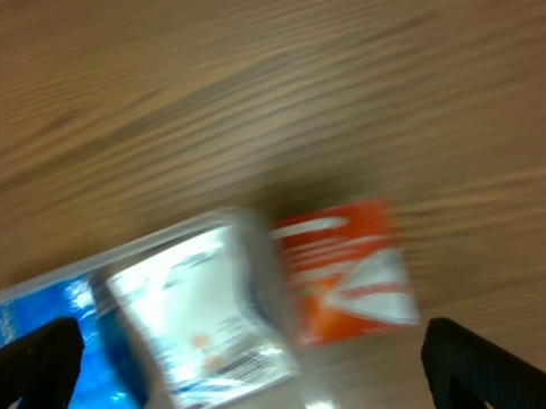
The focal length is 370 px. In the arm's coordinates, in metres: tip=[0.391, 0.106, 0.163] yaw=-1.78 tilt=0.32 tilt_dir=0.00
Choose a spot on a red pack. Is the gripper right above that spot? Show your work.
Red pack: at (349, 288)
Going straight down, the gripper lands at: (264, 224)
Error right in the picture ~ 0.054 m
Error up in the picture ~ -0.034 m
Picture right, in the arm's axes = (cos(yaw), sin(yaw)) = (cos(-1.78), sin(-1.78)) = (-0.208, -0.978)
Picture up, in the arm's axes = (-sin(yaw), cos(yaw)) = (0.978, -0.208)
Move = error right * picture right + error up * picture up = 0.054 * (-0.208, -0.978) + (-0.034) * (0.978, -0.208) = (-0.044, -0.046) m
New position = tip + move = (0.391, 0.106) + (-0.044, -0.046) = (0.347, 0.060) m
Distance to move = sqrt((-0.044)**2 + (-0.046)**2) = 0.064 m
Lined up (within 0.02 m)? 0.064 >= 0.02, so no
